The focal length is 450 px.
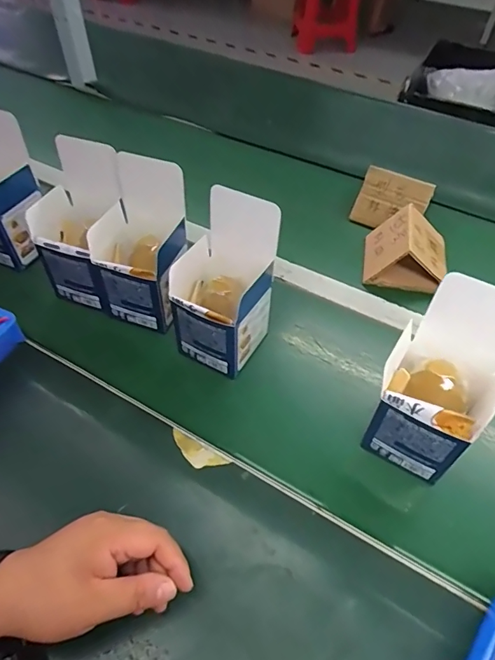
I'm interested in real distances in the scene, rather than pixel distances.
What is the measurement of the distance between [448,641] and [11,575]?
34.5cm

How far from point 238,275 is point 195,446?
191 mm

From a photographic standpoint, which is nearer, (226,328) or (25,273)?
(226,328)

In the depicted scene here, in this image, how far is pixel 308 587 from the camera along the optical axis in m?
0.379

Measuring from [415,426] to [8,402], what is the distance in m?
0.445

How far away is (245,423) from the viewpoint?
517 mm

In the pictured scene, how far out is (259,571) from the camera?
1.290 feet

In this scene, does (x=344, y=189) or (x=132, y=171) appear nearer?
(x=132, y=171)

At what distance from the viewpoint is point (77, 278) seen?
54.3cm

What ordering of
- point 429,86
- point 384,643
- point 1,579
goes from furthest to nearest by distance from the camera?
1. point 429,86
2. point 384,643
3. point 1,579

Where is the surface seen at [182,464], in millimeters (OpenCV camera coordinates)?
(-66, 138, 459)

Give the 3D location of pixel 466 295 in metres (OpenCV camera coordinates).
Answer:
(0.186, -0.029, 0.381)

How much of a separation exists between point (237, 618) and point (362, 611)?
0.341 feet

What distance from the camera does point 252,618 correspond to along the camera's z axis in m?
0.369

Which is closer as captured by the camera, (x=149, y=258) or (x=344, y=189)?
(x=149, y=258)

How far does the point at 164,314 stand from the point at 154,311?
0.013 meters

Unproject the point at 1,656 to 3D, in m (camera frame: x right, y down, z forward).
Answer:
(-0.169, 0.225, 0.309)

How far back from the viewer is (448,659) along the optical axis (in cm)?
36.1

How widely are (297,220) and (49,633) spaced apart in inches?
37.15

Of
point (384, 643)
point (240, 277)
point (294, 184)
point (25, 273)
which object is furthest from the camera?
point (294, 184)

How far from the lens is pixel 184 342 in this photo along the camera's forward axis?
1.708 ft

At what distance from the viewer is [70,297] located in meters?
0.580

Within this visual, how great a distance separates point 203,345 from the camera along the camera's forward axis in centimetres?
50.1
